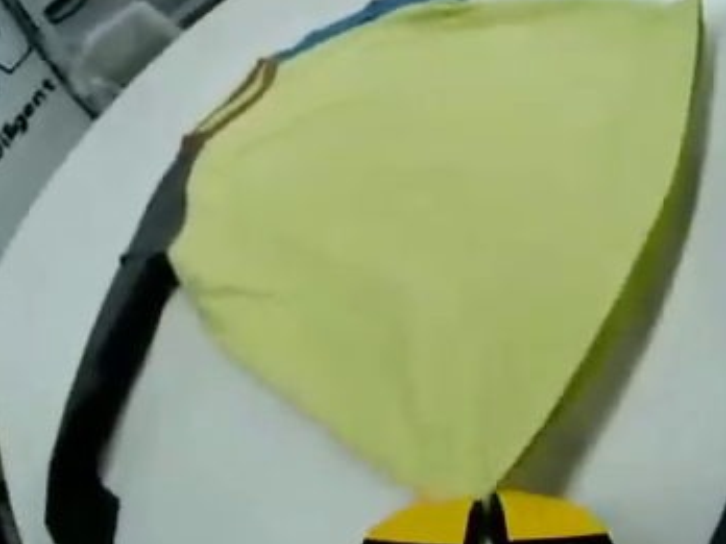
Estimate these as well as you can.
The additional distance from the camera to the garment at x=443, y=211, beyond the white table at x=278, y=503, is 3.8 centimetres.
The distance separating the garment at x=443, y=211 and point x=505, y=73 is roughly 12.4 centimetres.
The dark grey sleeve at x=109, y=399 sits 26.7 centimetres from the camera.
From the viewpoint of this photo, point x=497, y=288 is 17.6 centimetres away.
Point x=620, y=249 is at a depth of 15.9 centimetres.
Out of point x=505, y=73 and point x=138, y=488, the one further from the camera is point x=505, y=73.
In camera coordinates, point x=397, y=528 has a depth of 8.9 centimetres.
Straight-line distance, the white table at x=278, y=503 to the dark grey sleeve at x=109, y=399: 16.8 centimetres.
